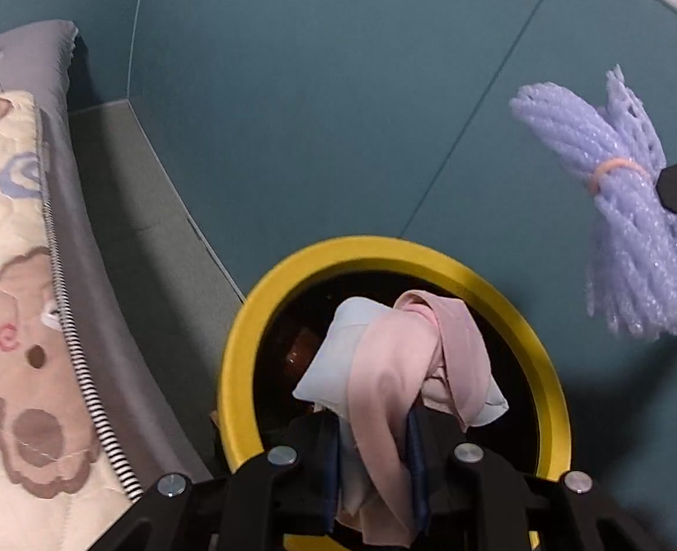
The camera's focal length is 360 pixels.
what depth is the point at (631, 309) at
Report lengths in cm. 7.8
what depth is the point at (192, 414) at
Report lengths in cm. 65.6
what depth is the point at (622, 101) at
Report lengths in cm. 10.8
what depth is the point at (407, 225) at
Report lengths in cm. 41.7
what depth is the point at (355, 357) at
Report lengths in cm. 10.5
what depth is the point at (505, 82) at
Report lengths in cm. 27.0
